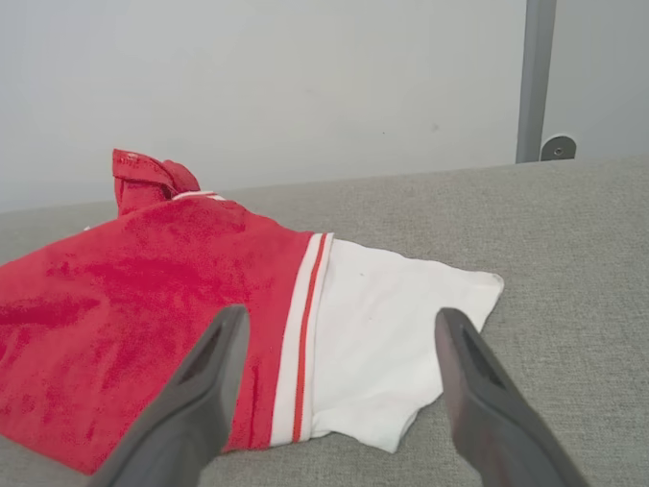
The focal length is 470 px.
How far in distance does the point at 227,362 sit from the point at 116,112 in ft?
2.066

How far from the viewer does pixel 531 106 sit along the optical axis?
1.883 feet

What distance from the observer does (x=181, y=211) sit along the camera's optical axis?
12.10 inches

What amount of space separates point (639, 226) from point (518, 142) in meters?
0.314

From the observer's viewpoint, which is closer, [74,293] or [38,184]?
[74,293]

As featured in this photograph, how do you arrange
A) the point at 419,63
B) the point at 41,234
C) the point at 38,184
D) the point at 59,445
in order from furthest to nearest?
the point at 38,184 > the point at 419,63 > the point at 41,234 > the point at 59,445

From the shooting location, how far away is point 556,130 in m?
0.598

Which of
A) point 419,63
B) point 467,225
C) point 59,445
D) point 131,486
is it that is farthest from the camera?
point 419,63

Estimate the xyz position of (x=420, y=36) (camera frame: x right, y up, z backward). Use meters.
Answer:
(0.109, 0.236, -0.536)

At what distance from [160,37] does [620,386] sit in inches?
22.69

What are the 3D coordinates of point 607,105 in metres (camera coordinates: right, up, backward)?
(0.348, 0.171, -0.571)

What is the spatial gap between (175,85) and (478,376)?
603 mm

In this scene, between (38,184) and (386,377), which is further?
(38,184)

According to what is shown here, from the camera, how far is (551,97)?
0.573 meters

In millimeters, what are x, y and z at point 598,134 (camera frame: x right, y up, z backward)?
(351, 139, -594)

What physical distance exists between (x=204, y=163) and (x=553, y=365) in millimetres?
540

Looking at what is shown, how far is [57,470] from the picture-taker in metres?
0.249

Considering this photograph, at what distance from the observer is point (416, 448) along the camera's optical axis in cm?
22.3

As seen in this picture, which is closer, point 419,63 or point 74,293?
point 74,293

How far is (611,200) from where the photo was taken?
0.345 m

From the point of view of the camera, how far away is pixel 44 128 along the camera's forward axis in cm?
65.6

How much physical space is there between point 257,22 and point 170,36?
0.357 feet

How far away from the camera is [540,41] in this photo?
0.531m
